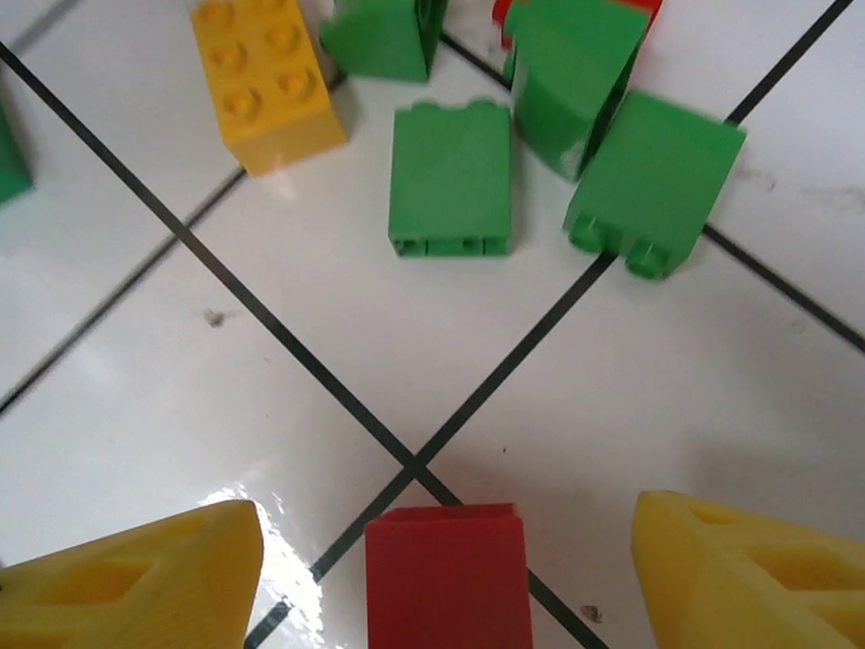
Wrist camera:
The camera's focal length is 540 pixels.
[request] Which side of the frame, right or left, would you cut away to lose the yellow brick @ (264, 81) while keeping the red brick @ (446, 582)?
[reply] left
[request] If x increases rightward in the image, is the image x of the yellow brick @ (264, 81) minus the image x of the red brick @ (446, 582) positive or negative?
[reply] negative
